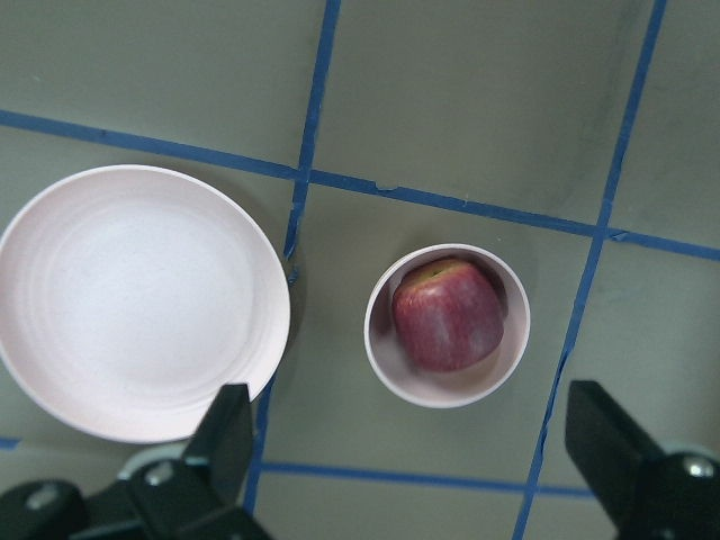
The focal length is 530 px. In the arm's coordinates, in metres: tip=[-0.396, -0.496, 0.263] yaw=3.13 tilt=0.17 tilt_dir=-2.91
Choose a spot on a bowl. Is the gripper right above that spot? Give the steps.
Bowl: at (425, 388)
Going straight down, the gripper lands at: (339, 266)
Gap right in the image ≈ 0.059 m
Gap up in the image ≈ -0.087 m
Image right, in the arm's axes = (cos(yaw), sin(yaw)) = (cos(3.13), sin(3.13)) = (-1.000, 0.012)
Image up, in the arm's axes = (-sin(yaw), cos(yaw)) = (-0.012, -1.000)
Move = gap right * image right + gap up * image up = 0.059 * (-1.000, 0.012) + (-0.087) * (-0.012, -1.000) = (-0.058, 0.088) m
New position = tip + move = (-0.396, -0.496) + (-0.058, 0.088) = (-0.454, -0.408) m
Distance to move = sqrt((-0.058)^2 + 0.088^2) = 0.105 m
Lined up (within 0.02 m)? 0.105 >= 0.02, so no
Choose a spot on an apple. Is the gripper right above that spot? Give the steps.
Apple: at (446, 303)
Going straight down, the gripper lands at: (339, 266)
Gap right in the image ≈ 0.066 m
Gap up in the image ≈ -0.017 m
Image right, in the arm's axes = (cos(yaw), sin(yaw)) = (cos(3.13), sin(3.13)) = (-1.000, 0.012)
Image up, in the arm's axes = (-sin(yaw), cos(yaw)) = (-0.012, -1.000)
Move = gap right * image right + gap up * image up = 0.066 * (-1.000, 0.012) + (-0.017) * (-0.012, -1.000) = (-0.066, 0.018) m
New position = tip + move = (-0.396, -0.496) + (-0.066, 0.018) = (-0.462, -0.478) m
Distance to move = sqrt((-0.066)^2 + 0.018^2) = 0.068 m
Lined up (within 0.02 m)? 0.068 >= 0.02, so no
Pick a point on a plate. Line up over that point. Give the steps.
Plate: at (146, 298)
Going straight down, the gripper lands at: (339, 266)
Gap right in the image ≈ -0.139 m
Gap up in the image ≈ -0.018 m
Image right, in the arm's axes = (cos(yaw), sin(yaw)) = (cos(3.13), sin(3.13)) = (-1.000, 0.012)
Image up, in the arm's axes = (-sin(yaw), cos(yaw)) = (-0.012, -1.000)
Move = gap right * image right + gap up * image up = -0.139 * (-1.000, 0.012) + (-0.018) * (-0.012, -1.000) = (0.139, 0.016) m
New position = tip + move = (-0.396, -0.496) + (0.139, 0.016) = (-0.257, -0.480) m
Distance to move = sqrt(0.139^2 + 0.016^2) = 0.140 m
Already lined up (within 0.02 m)? 0.140 >= 0.02, so no
